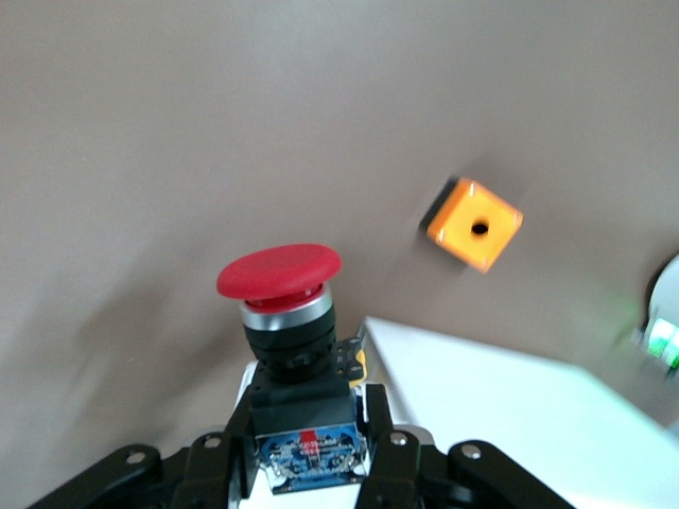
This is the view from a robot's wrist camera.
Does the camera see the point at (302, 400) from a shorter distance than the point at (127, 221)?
yes
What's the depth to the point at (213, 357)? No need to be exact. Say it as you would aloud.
fifty-four centimetres
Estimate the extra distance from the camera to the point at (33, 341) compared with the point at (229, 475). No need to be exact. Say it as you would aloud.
forty centimetres
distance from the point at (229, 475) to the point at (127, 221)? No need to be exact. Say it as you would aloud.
forty-four centimetres
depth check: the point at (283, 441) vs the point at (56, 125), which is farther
the point at (56, 125)
